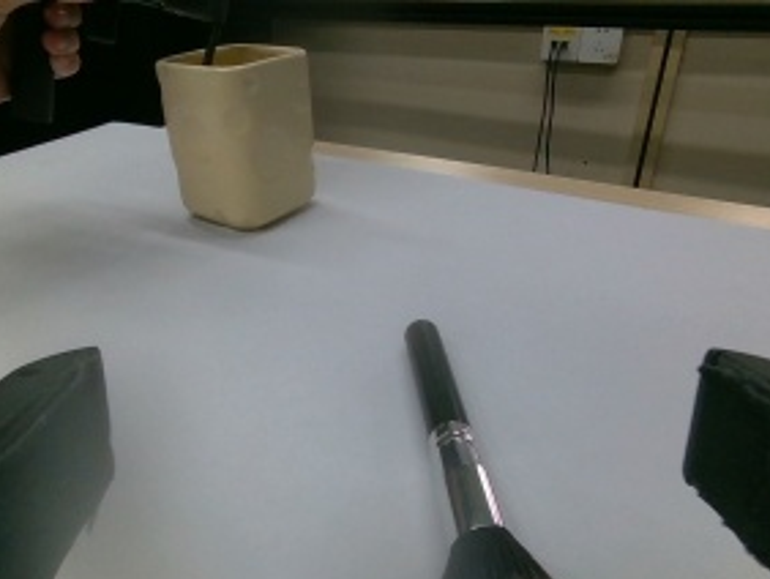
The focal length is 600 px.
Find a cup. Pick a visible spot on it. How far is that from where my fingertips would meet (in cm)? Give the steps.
Where the fingertips would meet: at (389, 361), depth: about 11.2 cm
Cup: at (236, 102), depth: about 36.2 cm
Ahead = object depth - fingertip depth = 36.2 - 11.2 = 25.0 cm
Right of the fingertips: about -7.4 cm
Down from the fingertips: about -14.3 cm
Distance = sqrt(ahead^2 + right^2 + down^2) = sqrt(25.0^2 + (-7.4)^2 + (-14.3)^2) = 29.7 cm
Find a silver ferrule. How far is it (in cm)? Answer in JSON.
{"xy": [465, 476], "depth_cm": 19.7}
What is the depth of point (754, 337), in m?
0.283
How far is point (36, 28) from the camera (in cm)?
35.3
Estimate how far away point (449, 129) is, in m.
1.607
